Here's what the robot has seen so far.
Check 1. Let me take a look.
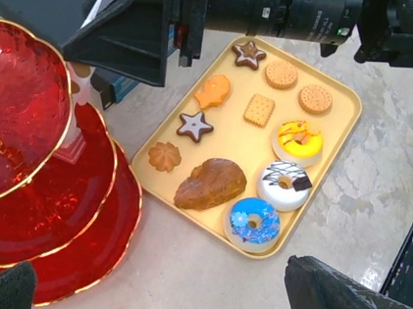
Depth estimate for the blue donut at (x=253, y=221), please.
51.8 centimeters
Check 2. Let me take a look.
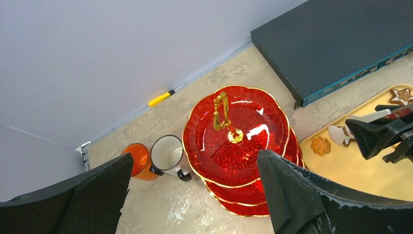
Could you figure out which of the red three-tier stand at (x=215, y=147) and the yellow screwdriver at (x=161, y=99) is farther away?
the yellow screwdriver
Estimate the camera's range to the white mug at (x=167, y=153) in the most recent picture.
53.7 centimeters
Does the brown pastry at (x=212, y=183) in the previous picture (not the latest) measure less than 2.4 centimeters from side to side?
nope
